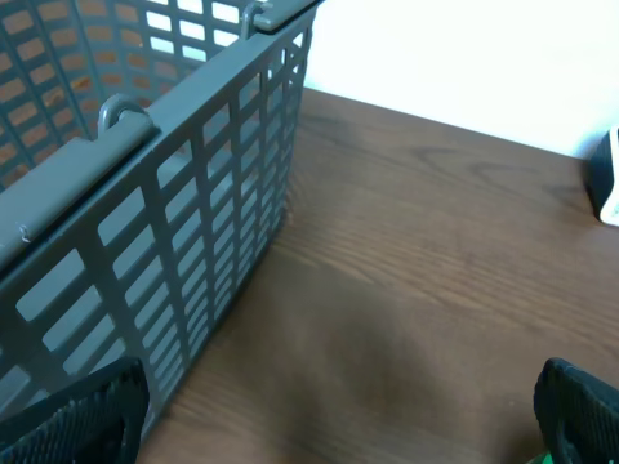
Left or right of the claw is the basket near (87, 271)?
For the basket near (87, 271), it's left.
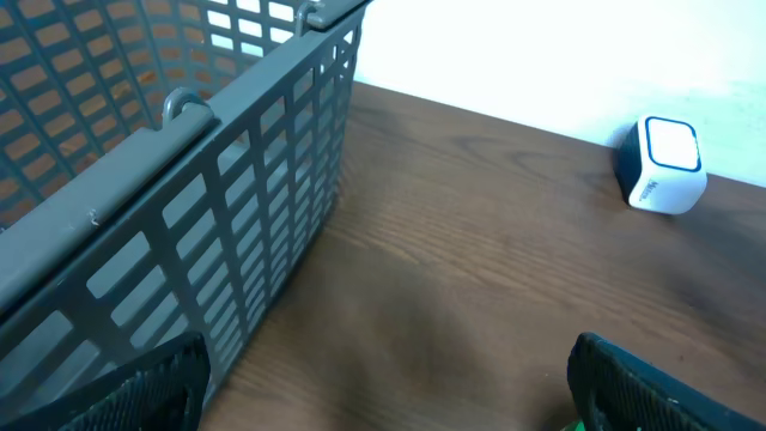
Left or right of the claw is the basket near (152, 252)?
For the basket near (152, 252), it's left.
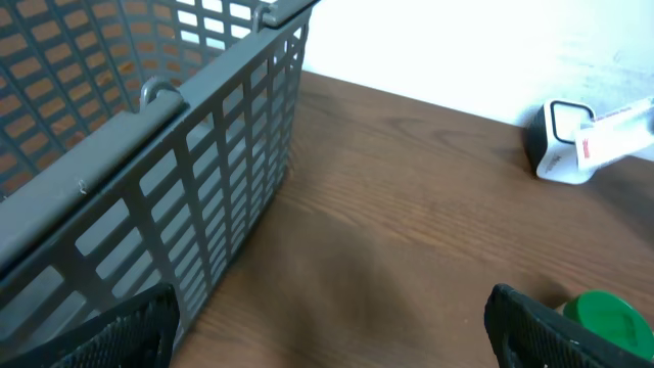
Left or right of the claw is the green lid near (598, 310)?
For the green lid near (598, 310), it's right.
